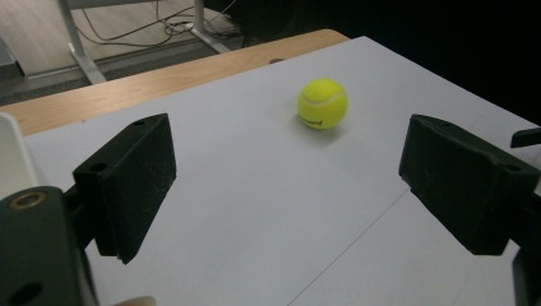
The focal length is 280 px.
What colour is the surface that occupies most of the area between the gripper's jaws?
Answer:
White or light grey
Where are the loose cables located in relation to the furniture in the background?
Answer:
The cables lie on the floor next to the legs of a piece of furniture.
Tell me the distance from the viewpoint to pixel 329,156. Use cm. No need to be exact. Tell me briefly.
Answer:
The depth is 35 cm.
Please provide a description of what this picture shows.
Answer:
The picture shows a yellow-green tennis ball resting on a white-covered table, viewed between the two dark jaws of an open gripper, with cables on the floor in the background.
